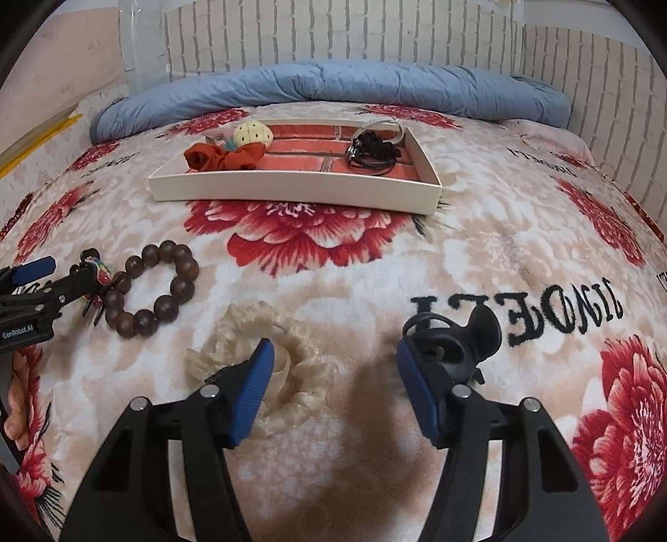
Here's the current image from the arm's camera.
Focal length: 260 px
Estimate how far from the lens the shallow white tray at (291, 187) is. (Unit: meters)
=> 0.234 meters
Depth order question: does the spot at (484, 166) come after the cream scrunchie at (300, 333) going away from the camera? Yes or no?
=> Yes
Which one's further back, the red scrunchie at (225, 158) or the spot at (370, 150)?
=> The spot at (370, 150)
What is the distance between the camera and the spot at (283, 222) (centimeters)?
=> 22.8 centimeters
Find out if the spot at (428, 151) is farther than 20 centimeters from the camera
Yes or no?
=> Yes
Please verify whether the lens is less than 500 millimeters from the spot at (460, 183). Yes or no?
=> Yes
